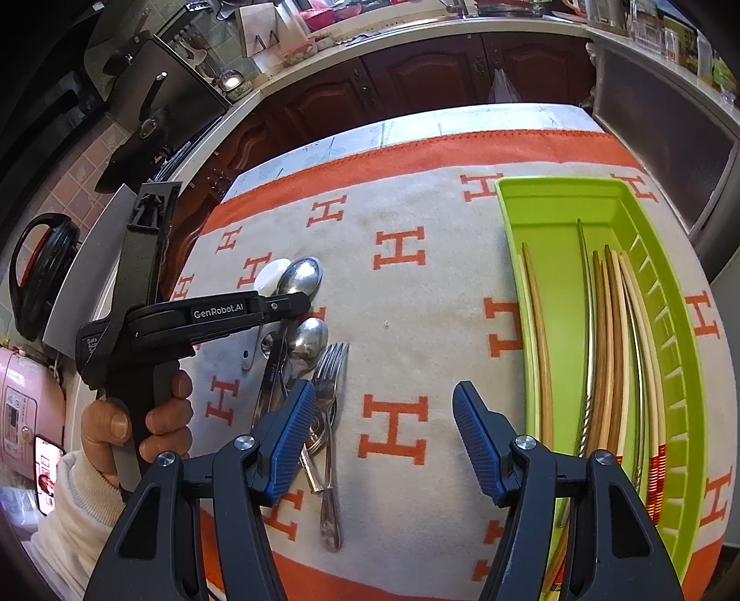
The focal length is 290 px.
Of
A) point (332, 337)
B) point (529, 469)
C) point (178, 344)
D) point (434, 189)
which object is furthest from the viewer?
point (434, 189)

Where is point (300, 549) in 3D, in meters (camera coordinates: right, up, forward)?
(-0.061, -0.172, 0.152)

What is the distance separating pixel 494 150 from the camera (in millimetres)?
265

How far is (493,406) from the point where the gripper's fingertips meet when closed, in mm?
78

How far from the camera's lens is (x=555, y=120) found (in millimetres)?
270

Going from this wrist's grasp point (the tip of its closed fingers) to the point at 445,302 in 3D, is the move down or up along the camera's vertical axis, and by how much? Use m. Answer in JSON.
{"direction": "up", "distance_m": 0.048}

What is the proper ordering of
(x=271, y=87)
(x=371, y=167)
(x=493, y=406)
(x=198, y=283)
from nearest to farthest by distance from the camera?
(x=493, y=406)
(x=371, y=167)
(x=198, y=283)
(x=271, y=87)

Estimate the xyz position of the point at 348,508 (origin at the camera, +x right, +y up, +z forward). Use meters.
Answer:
(-0.023, -0.128, 0.160)

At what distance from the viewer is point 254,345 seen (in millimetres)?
250

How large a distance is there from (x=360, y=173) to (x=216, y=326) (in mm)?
268

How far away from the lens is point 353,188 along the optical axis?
1.010ft

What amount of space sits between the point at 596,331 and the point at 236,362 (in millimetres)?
306

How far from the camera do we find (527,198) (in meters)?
0.19

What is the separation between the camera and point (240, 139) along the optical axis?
622 mm

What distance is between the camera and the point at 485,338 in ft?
0.60

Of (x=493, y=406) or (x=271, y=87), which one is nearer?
(x=493, y=406)

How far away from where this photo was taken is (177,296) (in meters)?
0.36

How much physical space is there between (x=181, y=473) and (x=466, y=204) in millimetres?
274

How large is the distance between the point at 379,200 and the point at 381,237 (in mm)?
56

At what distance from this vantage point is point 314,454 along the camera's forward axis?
185mm

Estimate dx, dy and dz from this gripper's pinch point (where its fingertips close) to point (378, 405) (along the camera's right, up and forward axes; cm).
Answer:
(-0.4, -2.3, 5.8)

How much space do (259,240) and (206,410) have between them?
215 mm

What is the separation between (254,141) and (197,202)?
1.069ft

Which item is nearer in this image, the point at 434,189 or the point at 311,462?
the point at 311,462

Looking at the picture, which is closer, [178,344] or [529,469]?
[529,469]

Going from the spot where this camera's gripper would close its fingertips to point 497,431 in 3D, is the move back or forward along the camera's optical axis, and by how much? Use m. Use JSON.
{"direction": "back", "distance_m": 0.045}

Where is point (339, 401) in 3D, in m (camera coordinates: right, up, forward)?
(-0.032, -0.061, 0.198)
